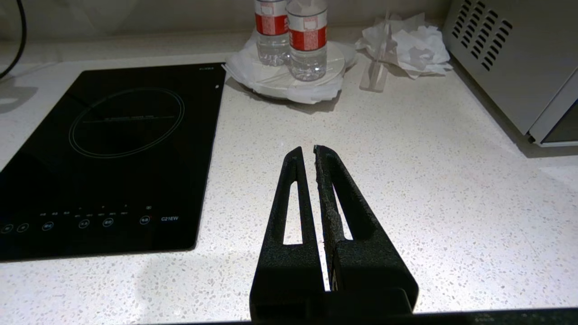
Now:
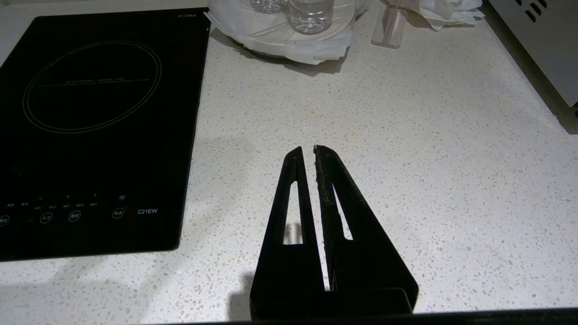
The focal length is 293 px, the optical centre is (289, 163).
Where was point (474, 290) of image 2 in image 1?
[451, 283]
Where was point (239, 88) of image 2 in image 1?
[249, 123]
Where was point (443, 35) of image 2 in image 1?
[419, 82]
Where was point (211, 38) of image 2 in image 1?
[226, 85]
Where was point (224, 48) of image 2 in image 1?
[236, 92]
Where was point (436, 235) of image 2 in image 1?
[417, 238]
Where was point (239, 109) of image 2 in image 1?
[248, 139]
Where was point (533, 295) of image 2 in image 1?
[502, 286]
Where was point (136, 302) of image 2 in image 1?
[157, 293]
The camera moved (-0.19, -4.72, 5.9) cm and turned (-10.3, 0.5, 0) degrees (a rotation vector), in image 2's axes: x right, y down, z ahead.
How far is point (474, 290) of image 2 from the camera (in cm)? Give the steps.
Match in image 1: (451, 283)
Lens distortion: small
With the camera's turn undone = (451, 283) rotated by (10.3, -0.5, 0) degrees = (439, 225)
Disparity in y = 225 - 290 = -65 px
Pixels from centre = 225 - 163 = 62 px
Depth = (focal length * move down - pixels from centre * move ahead) / disparity = (293 * (-4.72) - 62 * 5.9) / (-65) = (-1382.96 - 365.8) / (-65) = -1748.76 / (-65) = 26.9 cm
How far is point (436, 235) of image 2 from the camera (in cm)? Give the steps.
Match in image 1: (417, 238)
Lens distortion: small
With the camera's turn undone = (417, 238) rotated by (10.3, -0.5, 0) degrees = (410, 184)
Disparity in y = 184 - 235 = -51 px
Pixels from centre = 184 - 163 = 21 px
Depth = (focal length * move down - pixels from centre * move ahead) / disparity = (293 * (-4.72) - 21 * 5.9) / (-51) = (-1382.96 - 123.9) / (-51) = -1506.86 / (-51) = 29.5 cm
